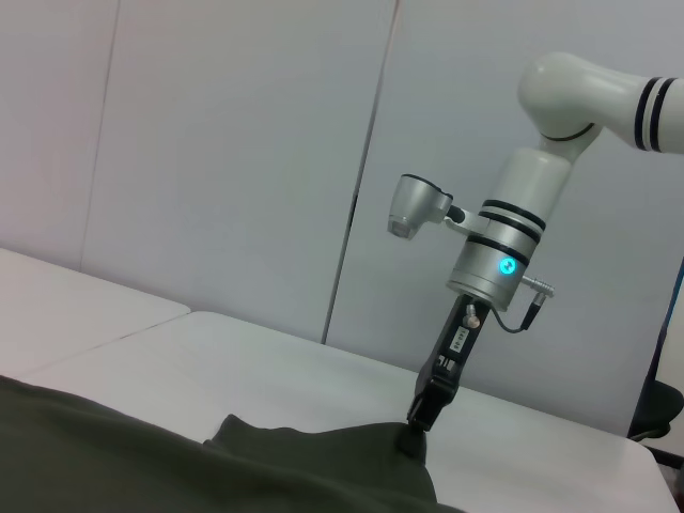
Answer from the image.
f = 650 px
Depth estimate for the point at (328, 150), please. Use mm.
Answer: About 816 mm.
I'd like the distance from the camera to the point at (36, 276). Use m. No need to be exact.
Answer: About 0.88 m.
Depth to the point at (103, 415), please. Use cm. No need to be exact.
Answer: About 51 cm.
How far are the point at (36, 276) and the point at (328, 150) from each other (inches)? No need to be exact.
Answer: About 17 in.
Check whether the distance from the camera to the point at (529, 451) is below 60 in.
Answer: Yes.
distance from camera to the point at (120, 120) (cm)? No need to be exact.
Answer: About 88 cm.
